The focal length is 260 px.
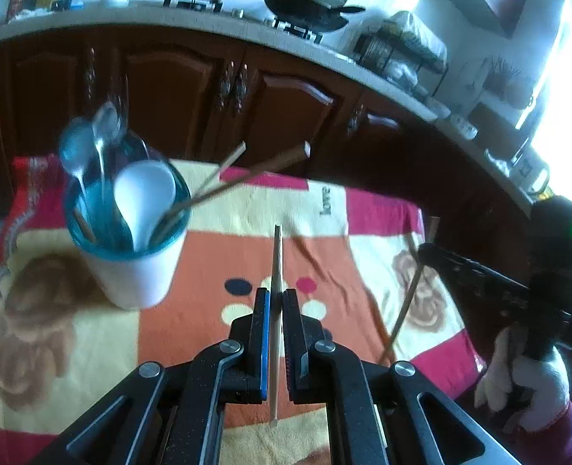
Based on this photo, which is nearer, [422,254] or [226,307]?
[422,254]

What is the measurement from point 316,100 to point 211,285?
26.21 inches

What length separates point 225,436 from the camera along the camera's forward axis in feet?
0.62

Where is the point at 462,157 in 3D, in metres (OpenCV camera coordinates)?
(0.655, -0.277, 0.766)

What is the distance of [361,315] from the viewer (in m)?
0.36

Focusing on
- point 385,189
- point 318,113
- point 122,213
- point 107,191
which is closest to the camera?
point 122,213

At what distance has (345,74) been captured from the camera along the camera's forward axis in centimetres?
66.9

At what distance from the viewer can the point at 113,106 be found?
0.561 ft

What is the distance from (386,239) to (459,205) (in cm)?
51.1

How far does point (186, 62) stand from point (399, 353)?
0.79 meters

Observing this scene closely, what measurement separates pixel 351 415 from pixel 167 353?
9.40 inches

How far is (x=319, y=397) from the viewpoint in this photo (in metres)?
0.07

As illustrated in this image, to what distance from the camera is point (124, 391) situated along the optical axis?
1.98 inches

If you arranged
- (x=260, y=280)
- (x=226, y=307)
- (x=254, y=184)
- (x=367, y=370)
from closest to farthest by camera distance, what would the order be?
(x=367, y=370) < (x=226, y=307) < (x=260, y=280) < (x=254, y=184)

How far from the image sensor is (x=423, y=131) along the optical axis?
3.003 feet

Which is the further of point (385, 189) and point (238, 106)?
point (385, 189)

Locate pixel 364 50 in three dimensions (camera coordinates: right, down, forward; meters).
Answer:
(0.427, -0.959, 1.073)

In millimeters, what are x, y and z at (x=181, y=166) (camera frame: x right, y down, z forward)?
(-158, -101, 365)

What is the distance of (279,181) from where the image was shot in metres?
0.44

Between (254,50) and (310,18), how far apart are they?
301 mm

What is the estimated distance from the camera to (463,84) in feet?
3.65

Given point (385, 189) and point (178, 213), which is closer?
point (178, 213)

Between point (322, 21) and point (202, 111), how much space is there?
1.709 feet
